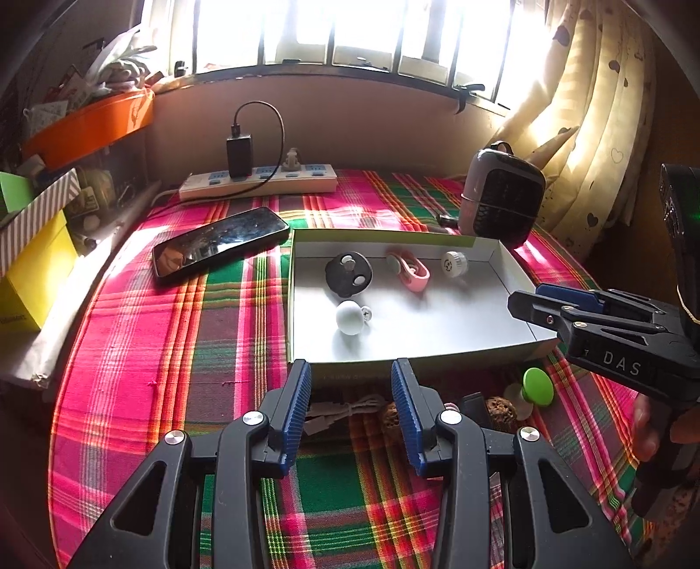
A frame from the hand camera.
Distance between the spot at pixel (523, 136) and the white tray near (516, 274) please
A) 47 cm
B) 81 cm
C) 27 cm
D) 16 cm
A) 47 cm
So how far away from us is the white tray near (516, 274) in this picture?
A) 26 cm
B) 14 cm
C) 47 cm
A) 26 cm
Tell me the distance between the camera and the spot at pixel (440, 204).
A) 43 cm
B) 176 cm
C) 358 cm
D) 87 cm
A) 43 cm
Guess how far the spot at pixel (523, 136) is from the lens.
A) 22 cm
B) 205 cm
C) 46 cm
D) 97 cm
C) 46 cm
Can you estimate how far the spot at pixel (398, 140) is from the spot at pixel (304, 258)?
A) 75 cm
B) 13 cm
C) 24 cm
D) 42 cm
D) 42 cm
